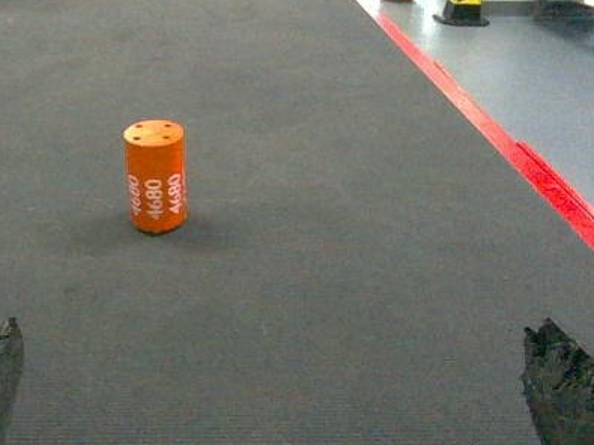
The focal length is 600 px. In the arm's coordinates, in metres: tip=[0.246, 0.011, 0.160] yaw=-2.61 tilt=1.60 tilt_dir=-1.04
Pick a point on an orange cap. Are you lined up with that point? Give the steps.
Orange cap: at (155, 178)
Going straight down, the gripper lands: below the image
Gap right in the image ≈ -0.054 m
Gap up in the image ≈ 0.309 m
Image right, in the arm's axes = (cos(yaw), sin(yaw)) = (cos(-2.61), sin(-2.61)) = (-0.862, -0.507)
Image up, in the arm's axes = (-sin(yaw), cos(yaw)) = (0.507, -0.862)
Move = gap right * image right + gap up * image up = -0.054 * (-0.862, -0.507) + 0.309 * (0.507, -0.862) = (0.203, -0.239) m
Target = tip + move = (0.246, 0.011) + (0.203, -0.239) = (0.449, -0.228) m
Distance to move = sqrt(0.203^2 + (-0.239)^2) = 0.314 m
Lined up (within 0.02 m)? 0.314 >= 0.02, so no
